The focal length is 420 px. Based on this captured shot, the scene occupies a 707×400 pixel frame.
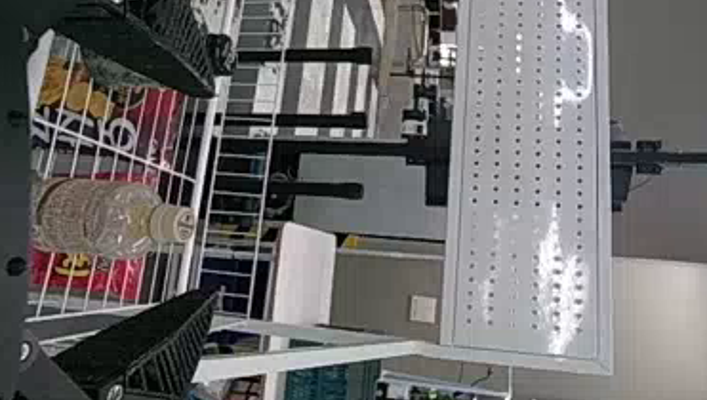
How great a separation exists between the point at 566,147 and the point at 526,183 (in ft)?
0.224

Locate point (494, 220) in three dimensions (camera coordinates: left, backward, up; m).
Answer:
(-0.168, -0.482, -0.024)

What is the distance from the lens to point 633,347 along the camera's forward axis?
1.864 metres

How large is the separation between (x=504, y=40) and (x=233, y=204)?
191.9cm

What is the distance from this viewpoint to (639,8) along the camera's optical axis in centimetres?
304.3

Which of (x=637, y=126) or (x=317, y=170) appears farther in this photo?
(x=637, y=126)

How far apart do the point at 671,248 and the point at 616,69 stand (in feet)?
5.227

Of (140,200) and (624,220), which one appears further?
(624,220)

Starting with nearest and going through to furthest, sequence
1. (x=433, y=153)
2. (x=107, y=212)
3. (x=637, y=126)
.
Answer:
(x=107, y=212), (x=433, y=153), (x=637, y=126)

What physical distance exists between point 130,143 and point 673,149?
3.052 m

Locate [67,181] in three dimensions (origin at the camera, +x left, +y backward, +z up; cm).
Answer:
(21.7, -32.4, 1.4)

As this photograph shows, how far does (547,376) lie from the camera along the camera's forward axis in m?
1.933

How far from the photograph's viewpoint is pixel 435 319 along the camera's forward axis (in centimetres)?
206.8

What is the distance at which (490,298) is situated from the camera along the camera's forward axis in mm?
458

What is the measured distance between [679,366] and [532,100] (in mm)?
2012

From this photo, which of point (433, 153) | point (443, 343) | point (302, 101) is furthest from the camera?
point (302, 101)

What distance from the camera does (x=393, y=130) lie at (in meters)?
8.311

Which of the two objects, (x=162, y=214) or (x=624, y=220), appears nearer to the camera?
(x=162, y=214)

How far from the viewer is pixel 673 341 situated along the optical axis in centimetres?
182.6

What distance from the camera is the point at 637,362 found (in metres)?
1.851

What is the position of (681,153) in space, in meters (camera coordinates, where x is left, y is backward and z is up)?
(-1.067, -1.274, 0.151)

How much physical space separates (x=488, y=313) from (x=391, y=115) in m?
7.723

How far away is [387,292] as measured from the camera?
2.157 m
